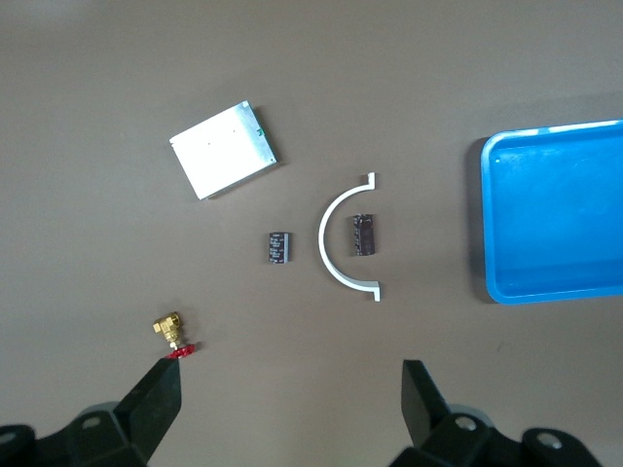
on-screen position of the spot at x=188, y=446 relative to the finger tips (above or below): below
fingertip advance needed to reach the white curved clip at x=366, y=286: 42.2 cm
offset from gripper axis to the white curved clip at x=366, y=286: 9.0 cm to the right, 5.1 cm down
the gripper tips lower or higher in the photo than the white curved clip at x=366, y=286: lower
